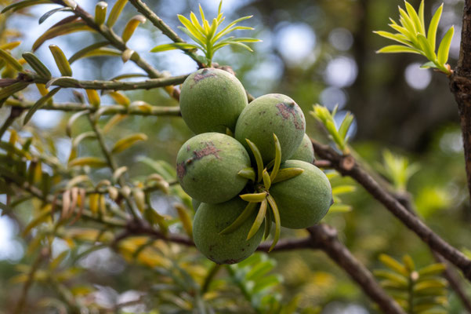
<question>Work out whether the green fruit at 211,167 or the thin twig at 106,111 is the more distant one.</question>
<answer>The thin twig is further.</answer>
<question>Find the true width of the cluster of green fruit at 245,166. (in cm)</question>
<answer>My estimate is 5.5 centimetres.</answer>
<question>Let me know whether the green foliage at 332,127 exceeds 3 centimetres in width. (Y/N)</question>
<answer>N</answer>
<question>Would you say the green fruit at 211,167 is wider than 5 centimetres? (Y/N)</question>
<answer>N</answer>
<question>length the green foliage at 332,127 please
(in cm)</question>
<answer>I'd say 2.2 centimetres.</answer>
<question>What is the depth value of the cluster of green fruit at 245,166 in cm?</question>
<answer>18.4 centimetres, roughly.</answer>
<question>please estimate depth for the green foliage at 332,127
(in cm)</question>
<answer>Roughly 24.4 centimetres from the viewpoint.</answer>
